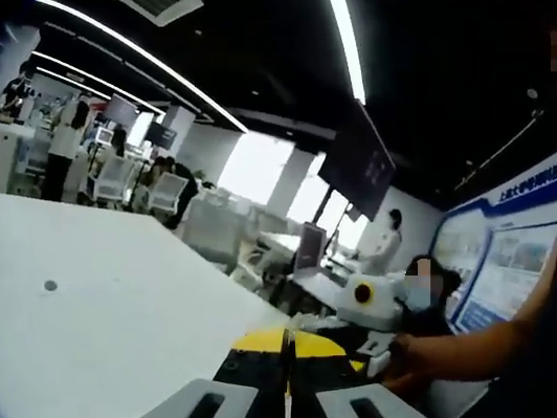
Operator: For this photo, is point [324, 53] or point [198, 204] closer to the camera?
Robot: Point [198, 204] is closer.
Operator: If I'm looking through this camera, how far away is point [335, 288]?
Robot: 0.99 m from the camera.
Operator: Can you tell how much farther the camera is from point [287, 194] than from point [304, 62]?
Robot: My estimate is 2.48 m.
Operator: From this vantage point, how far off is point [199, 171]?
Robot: Point [199, 171] sits about 4.40 m away.
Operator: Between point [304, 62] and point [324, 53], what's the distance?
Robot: Just about 0.37 m.
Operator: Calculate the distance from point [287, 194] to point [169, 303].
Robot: Best guess: 4.47 m.
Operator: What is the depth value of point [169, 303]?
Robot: That's 0.51 m.
